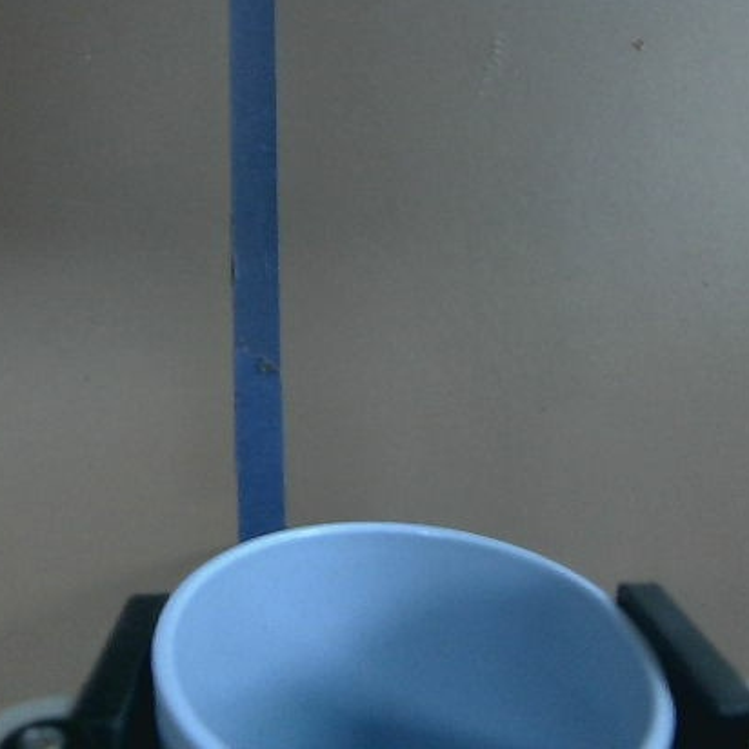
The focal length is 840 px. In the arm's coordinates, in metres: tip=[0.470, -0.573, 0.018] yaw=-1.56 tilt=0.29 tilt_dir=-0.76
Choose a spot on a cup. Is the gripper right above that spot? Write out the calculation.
Cup: at (362, 635)
Spot straight below the gripper: (387, 616)
Error right in the image ≈ -0.004 m
Error up in the image ≈ -0.004 m
Image right, in the arm's axes = (cos(yaw), sin(yaw)) = (cos(-1.56), sin(-1.56)) = (0.011, -1.000)
Image up, in the arm's axes = (-sin(yaw), cos(yaw)) = (1.000, 0.011)
Move = error right × image right + error up × image up = -0.004 × (0.011, -1.000) + (-0.004) × (1.000, 0.011) = (-0.004, 0.004) m
Goal = tip + move = (0.470, -0.573) + (-0.004, 0.004) = (0.466, -0.569) m
Length of the move = √((-0.004)² + 0.004²) = 0.006 m
Lined up (within 0.02 m)? 0.006 < 0.02, so yes
